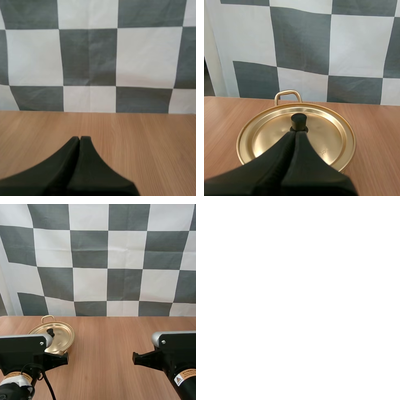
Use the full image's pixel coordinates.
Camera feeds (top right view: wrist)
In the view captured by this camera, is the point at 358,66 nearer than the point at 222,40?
Yes

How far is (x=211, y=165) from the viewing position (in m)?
0.28

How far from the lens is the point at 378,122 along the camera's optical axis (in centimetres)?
37.1

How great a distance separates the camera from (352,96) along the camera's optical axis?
0.45 meters

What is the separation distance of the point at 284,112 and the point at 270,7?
285 mm

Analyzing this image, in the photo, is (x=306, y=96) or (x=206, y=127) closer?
(x=206, y=127)

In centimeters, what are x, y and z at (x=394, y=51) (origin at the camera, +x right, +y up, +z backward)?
(24.7, 12.5, -40.5)

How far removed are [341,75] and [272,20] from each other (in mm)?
236

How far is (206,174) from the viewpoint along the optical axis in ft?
0.86

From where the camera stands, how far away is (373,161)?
0.27 m

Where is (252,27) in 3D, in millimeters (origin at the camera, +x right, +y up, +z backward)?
(-134, 195, -444)

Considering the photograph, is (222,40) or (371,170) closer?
(371,170)

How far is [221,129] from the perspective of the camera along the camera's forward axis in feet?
1.18

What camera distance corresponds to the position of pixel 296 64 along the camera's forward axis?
1.495ft

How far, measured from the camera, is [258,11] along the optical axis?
0.42 metres

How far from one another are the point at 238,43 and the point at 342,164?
1.470 feet

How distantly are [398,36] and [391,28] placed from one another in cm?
2.9
